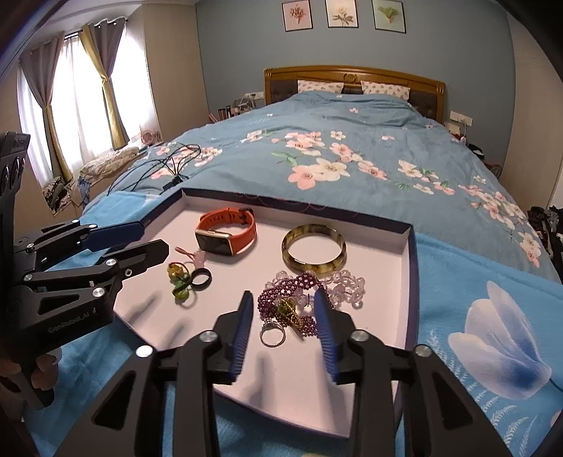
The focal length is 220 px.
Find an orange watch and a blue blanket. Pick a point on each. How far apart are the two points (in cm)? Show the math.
Orange watch: at (223, 243), depth ~ 20.2 cm
Blue blanket: at (368, 154), depth ~ 64.7 cm
Offset in the image plane ~ 45.9 cm
Depth offset = 64.7 - 20.2 = 44.5 cm
Distance = sqrt(offset in the image plane**2 + depth offset**2) = sqrt(45.9**2 + 44.5**2) = 63.9 cm
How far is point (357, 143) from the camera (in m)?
0.706
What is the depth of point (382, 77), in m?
1.339
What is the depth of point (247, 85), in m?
1.988
